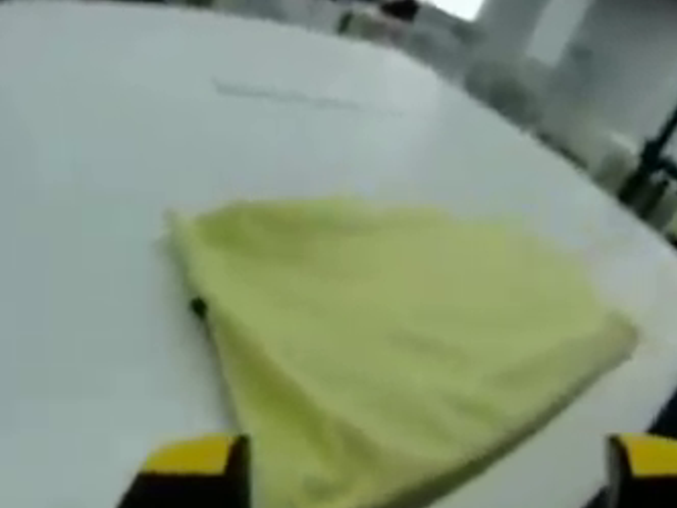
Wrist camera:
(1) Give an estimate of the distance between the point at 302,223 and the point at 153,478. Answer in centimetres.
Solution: Approximately 23.3 cm
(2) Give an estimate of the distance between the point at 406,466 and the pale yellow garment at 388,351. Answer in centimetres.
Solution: Approximately 7.8 cm
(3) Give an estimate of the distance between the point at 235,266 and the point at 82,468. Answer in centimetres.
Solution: Approximately 14.6 cm
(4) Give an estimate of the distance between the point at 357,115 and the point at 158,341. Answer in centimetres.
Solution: Approximately 48.1 cm
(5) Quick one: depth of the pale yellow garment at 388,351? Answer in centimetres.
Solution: Approximately 23.8 cm
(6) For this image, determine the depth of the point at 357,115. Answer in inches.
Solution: Approximately 24.0 in
